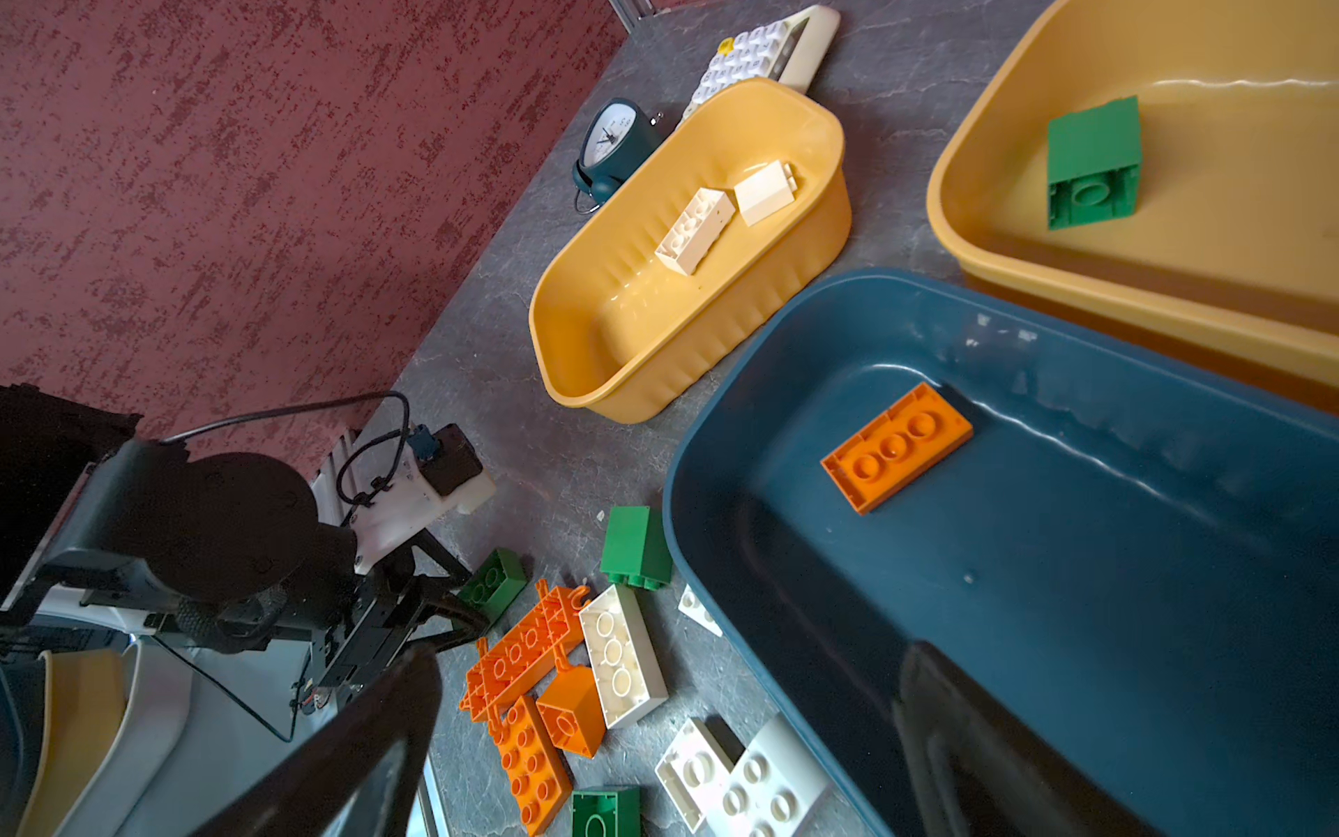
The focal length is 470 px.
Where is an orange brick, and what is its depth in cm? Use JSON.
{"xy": [913, 434], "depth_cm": 23.4}
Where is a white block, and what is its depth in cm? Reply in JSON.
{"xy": [630, 684], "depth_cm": 25.9}
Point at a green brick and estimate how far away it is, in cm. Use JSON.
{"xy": [634, 562], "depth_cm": 27.7}
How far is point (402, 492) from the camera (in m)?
0.302
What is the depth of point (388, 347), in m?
0.696
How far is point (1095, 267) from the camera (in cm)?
22.4
